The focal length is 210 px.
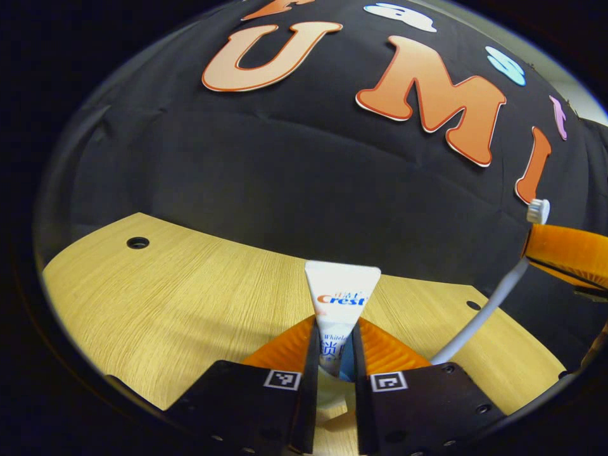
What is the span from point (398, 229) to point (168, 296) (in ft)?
1.591

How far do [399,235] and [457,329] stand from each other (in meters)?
0.288

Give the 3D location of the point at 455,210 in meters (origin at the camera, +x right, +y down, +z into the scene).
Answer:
(0.371, -0.053, 0.400)

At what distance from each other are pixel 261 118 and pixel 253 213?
0.234 m

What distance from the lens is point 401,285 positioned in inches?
17.35

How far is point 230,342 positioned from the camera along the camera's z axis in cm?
20.6

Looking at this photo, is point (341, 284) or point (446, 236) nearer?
point (341, 284)

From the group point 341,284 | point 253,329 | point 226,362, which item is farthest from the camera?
point 253,329

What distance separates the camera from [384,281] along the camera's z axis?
44.8 cm

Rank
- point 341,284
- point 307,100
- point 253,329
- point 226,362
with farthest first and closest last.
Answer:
point 307,100
point 253,329
point 341,284
point 226,362

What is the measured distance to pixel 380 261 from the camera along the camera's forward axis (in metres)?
0.469

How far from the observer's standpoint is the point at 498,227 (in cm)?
40.6

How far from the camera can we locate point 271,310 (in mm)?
288

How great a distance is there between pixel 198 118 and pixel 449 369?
22.32 inches

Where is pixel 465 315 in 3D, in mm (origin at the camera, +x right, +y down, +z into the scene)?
(387, 247, 335)

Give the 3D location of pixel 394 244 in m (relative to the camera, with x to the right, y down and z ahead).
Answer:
(0.218, 0.046, 0.451)

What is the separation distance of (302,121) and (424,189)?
0.320 metres

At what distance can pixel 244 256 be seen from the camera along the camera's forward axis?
0.416 metres

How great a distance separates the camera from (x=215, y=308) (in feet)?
0.843

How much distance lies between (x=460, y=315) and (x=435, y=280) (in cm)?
17.0

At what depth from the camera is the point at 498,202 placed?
378 mm

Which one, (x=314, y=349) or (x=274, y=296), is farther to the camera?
(x=274, y=296)

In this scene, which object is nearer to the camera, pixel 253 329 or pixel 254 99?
pixel 253 329
